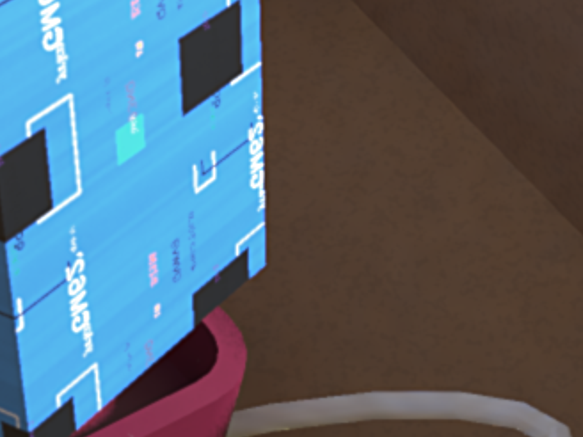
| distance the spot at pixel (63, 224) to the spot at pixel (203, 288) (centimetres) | 5.0 |
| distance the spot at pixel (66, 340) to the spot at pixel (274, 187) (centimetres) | 19.6 |
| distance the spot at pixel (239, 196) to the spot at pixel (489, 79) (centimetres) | 15.7 |
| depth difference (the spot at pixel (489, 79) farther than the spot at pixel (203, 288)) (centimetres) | 14.1 |
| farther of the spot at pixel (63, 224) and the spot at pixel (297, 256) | spot at pixel (297, 256) |
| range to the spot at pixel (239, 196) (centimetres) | 32.3 |
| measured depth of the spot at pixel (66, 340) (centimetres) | 28.8 |
